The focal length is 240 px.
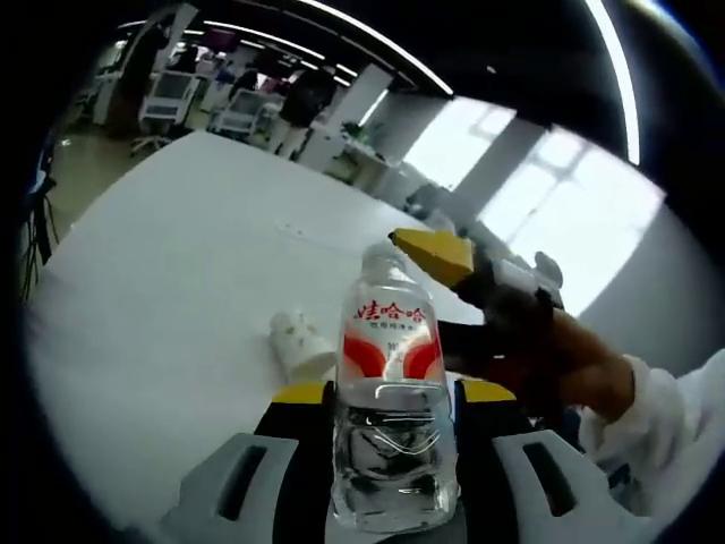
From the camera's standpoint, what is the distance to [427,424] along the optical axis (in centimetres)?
8.6

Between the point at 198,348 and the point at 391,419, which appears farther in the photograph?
the point at 198,348

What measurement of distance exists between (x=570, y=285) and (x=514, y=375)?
97.11 inches

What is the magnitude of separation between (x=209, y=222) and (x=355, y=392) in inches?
18.10

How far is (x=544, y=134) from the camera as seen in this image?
2.14m

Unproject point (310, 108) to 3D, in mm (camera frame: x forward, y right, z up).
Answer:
(1954, -773, 1788)

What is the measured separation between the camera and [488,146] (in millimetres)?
2779

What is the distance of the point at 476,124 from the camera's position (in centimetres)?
299.9

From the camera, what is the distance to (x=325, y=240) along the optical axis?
22.99 inches

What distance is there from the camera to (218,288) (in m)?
0.29

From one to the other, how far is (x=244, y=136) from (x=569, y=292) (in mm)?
3872

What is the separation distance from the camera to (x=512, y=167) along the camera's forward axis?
97.87 inches

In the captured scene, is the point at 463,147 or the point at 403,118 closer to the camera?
the point at 463,147

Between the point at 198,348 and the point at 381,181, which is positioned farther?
the point at 381,181

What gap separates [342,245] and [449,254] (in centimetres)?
51.2

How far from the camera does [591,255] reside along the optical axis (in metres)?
1.74

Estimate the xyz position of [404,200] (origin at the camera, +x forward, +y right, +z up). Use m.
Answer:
(2.923, 0.252, 1.008)

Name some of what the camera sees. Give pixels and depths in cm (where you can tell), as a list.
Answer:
- paper cup [300, 343]: 25.6 cm
- water bottle [391, 397]
- table [193, 249]: 30.4 cm
